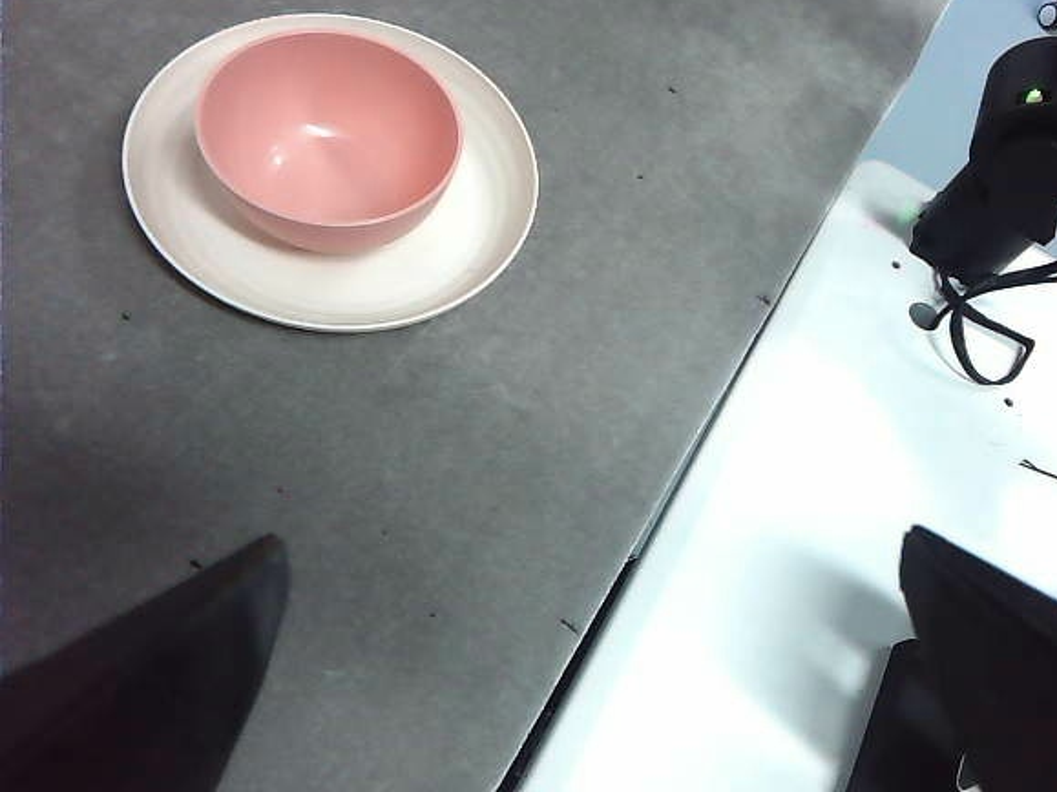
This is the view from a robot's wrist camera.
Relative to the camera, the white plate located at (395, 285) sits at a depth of 41.7 cm.
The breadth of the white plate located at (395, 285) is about 20.1 cm.
